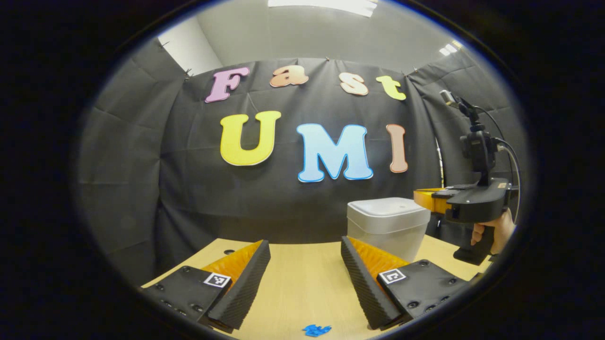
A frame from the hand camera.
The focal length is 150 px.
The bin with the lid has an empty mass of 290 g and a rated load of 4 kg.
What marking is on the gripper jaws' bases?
Black-and-white square tags
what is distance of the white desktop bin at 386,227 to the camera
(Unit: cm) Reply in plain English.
The estimated depth of the white desktop bin at 386,227 from the camera is 29.8 centimetres.
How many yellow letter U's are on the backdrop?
Just one
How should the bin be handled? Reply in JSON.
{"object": "bin", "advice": "Hold it steady by its sides and keep it upright so the lid stays on."}
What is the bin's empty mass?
The bin's empty mass is 290 g.
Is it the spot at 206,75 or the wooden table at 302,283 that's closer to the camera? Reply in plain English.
Comparing how far the spot at 206,75 and the wooden table at 302,283 are from the camera, the nearer is the wooden table at 302,283.
